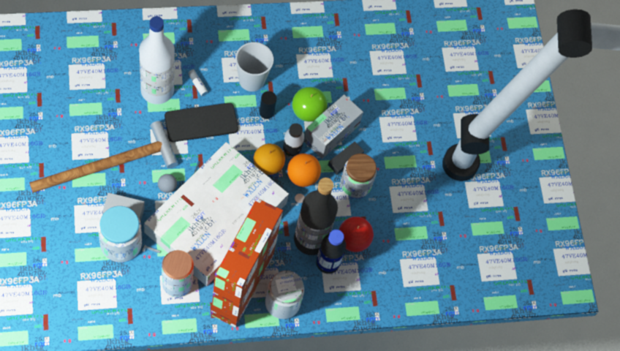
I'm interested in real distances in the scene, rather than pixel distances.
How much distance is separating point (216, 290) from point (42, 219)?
0.469 meters

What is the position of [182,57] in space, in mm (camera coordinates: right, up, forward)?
(-299, 276, 3039)

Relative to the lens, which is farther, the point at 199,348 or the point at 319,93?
the point at 199,348

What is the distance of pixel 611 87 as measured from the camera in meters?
4.054

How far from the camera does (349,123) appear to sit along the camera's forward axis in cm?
293.0

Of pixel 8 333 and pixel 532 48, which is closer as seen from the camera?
pixel 8 333

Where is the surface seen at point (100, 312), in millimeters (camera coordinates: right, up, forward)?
(-446, -292, 2765)

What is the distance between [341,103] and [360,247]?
343 mm

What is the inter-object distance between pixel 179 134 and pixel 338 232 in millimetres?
468

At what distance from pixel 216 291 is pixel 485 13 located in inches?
40.70

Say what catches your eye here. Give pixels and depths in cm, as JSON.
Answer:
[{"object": "hammer", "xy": [113, 161], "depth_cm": 288.6}, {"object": "can", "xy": [177, 273], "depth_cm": 269.0}]

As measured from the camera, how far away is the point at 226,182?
9.369 feet

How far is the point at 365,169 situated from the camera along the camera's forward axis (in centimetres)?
286.1

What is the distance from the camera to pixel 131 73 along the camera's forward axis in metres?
3.008

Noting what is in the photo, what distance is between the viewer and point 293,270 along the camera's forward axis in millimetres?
2848

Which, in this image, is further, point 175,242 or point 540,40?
point 540,40

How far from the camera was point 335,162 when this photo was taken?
2.943m

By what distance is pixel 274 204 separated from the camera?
9.337 feet
